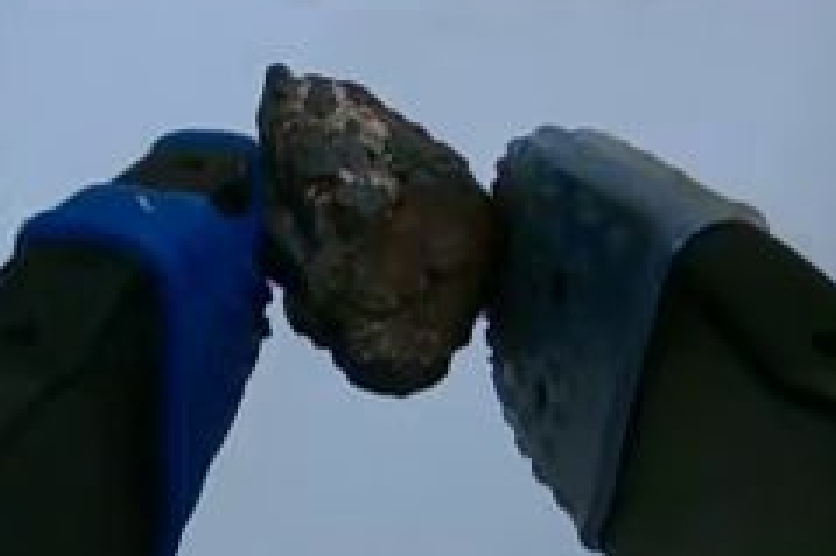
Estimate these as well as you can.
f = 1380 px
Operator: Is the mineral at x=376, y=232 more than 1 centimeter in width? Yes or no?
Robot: Yes
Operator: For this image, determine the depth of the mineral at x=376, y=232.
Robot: 13 centimeters
